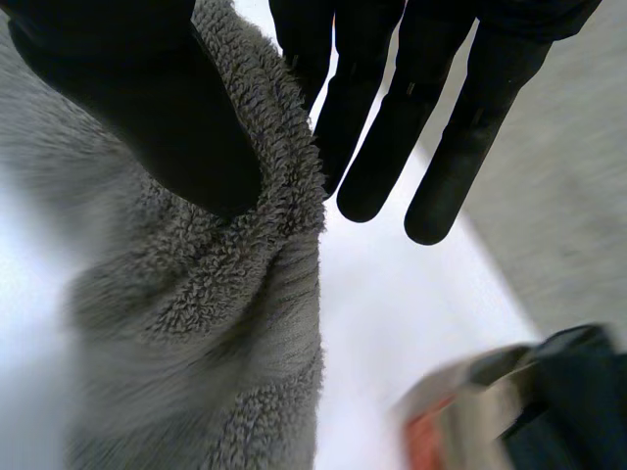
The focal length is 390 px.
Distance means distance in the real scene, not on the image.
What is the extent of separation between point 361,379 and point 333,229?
0.495 feet

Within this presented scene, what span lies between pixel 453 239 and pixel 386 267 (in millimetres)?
207

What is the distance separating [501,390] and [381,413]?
4.09 inches

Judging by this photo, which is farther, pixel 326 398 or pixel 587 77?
pixel 587 77

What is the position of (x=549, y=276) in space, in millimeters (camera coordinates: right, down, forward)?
(360, 68, 577)

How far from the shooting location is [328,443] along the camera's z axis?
279mm

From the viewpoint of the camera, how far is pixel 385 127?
0.131 m

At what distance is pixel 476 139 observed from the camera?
0.119m

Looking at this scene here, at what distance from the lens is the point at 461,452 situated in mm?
241

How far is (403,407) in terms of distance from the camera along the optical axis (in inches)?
13.46

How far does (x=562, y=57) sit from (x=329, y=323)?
48.8cm

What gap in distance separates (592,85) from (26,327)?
64.9 cm

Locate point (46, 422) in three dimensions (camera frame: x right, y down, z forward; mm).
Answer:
(-130, 94, 189)

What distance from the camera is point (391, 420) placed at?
0.327 metres

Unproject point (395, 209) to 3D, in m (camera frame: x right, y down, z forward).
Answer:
(0.113, -0.030, 0.514)

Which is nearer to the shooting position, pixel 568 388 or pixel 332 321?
pixel 568 388

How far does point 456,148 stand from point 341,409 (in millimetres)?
246

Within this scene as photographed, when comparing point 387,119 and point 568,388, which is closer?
point 387,119

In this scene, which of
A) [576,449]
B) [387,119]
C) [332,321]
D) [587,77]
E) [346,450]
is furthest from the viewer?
[587,77]

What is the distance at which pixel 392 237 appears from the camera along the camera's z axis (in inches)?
18.64

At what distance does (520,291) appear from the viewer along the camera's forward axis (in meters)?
0.608

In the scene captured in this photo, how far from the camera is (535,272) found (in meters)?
0.589

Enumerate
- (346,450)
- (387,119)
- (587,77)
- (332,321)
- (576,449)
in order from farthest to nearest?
(587,77), (332,321), (346,450), (576,449), (387,119)
